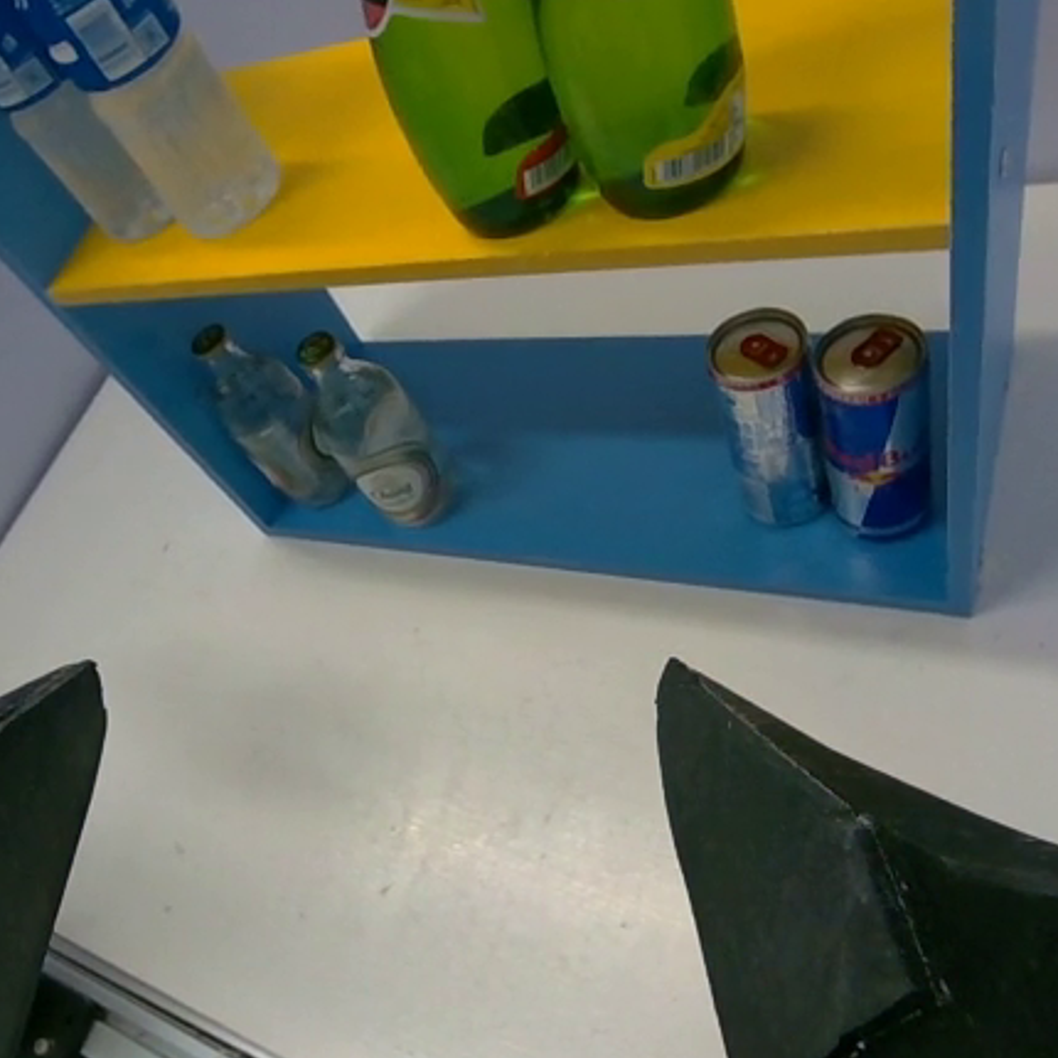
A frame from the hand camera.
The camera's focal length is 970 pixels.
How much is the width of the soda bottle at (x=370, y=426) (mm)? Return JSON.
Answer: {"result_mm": 62}
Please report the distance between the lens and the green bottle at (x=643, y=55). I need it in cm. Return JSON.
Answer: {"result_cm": 33.2}
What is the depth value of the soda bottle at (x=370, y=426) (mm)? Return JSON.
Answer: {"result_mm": 627}
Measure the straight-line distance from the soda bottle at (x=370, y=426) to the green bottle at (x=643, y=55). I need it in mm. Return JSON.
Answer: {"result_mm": 325}
